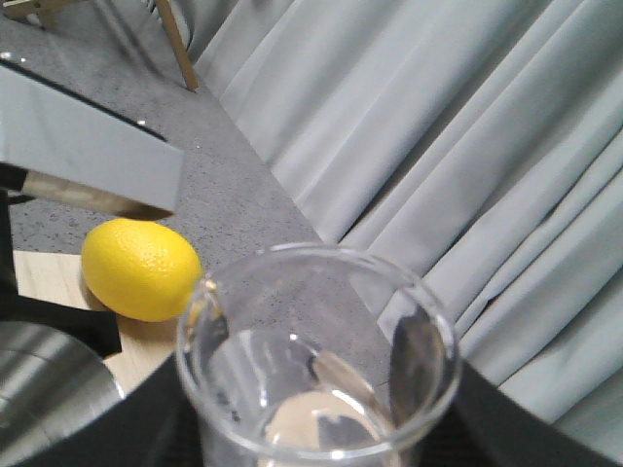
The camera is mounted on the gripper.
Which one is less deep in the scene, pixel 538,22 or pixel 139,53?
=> pixel 538,22
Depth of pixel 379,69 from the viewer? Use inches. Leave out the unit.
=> 27.9
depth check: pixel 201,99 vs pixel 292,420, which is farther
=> pixel 201,99
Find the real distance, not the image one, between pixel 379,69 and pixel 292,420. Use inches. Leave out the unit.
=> 26.1
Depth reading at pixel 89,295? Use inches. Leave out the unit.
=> 13.0
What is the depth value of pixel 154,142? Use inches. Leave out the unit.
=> 5.3
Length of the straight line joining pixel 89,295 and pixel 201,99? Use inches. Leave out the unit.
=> 22.4
